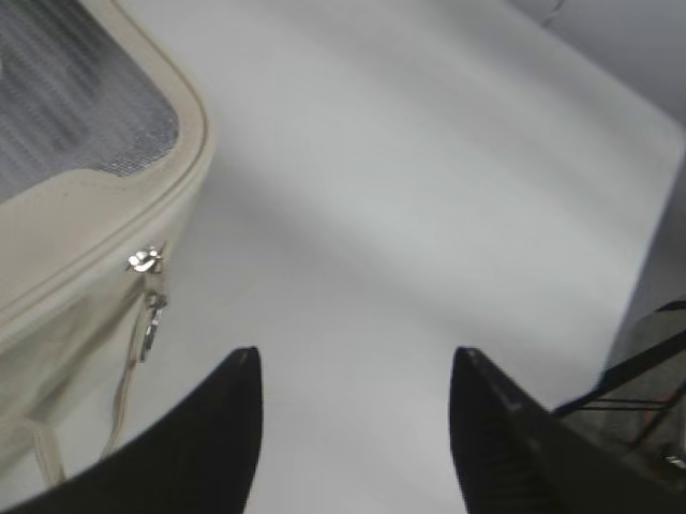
Input: Range to the point at (542, 177) in millimetres? Digits only.
Output: 450
Input: Work out whether the point at (388, 353) or the point at (481, 457) is the more distant one.
Output: point at (388, 353)
Input: In this photo, does the point at (348, 466) lie less than 140 millimeters from the point the shot was taken from? Yes or no?
Output: no
Input: What's the depth of the point at (486, 489) in this frame in millimetres? Digits only.
Output: 93
Input: Taking 680 millimeters as the threshold, is the point at (625, 259) beyond it from the camera? Yes or no?
Output: no
Input: The point at (607, 21): less than 1000 millimeters from camera? Yes or no?
Output: yes
Input: Calculate the distance from the point at (625, 259) to the point at (486, 489). Give it in millimetres. Digits only.
Output: 376
Input: what's the real distance the point at (481, 457) to the point at (607, 21)
Give it in millimetres. Digits only.
Output: 622
